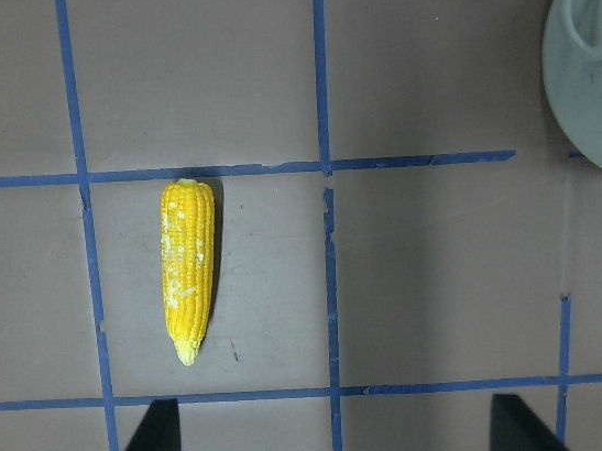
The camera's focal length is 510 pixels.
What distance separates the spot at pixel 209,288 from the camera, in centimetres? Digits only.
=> 48.8
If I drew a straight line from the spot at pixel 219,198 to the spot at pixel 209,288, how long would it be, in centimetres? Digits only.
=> 8.8
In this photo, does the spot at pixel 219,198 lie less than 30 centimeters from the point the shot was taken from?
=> no
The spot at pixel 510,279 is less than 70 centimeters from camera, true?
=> yes
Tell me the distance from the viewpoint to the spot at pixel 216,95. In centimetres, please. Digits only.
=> 48.1
